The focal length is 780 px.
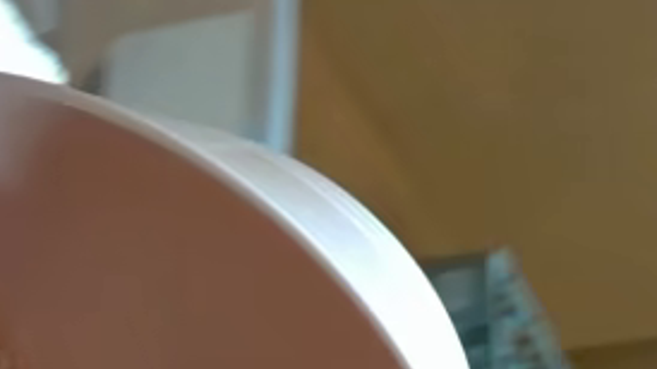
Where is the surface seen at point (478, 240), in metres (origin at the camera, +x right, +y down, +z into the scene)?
(0.176, 0.065, 0.905)

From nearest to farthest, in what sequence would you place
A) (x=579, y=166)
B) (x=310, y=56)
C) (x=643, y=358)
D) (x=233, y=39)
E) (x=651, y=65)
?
(x=233, y=39), (x=310, y=56), (x=651, y=65), (x=579, y=166), (x=643, y=358)

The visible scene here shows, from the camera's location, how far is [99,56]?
1.145ft

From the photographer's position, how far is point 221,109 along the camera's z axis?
312 millimetres

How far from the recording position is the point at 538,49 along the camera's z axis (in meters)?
0.636

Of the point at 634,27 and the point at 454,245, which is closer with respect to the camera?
the point at 634,27

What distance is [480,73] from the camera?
0.669 metres

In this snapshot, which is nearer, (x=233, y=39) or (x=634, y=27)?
(x=233, y=39)

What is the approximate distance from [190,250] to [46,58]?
21.3 cm

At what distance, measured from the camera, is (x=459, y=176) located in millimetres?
799

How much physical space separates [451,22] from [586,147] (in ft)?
0.686

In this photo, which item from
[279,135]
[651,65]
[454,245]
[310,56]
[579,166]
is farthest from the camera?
[454,245]

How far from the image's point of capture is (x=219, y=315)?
0.125m

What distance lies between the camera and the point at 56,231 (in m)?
0.131

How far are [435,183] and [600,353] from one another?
612mm

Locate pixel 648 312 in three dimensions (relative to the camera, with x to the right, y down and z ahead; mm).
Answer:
(453, 179, 1040)

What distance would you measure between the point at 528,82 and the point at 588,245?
0.309 meters

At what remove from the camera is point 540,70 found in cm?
65.8

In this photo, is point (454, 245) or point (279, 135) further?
point (454, 245)

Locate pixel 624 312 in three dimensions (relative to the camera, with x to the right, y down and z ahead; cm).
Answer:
(41.8, 17.9, 104.4)

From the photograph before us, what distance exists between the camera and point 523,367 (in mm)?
571

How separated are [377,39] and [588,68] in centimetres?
17.8

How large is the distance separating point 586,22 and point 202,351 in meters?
0.548
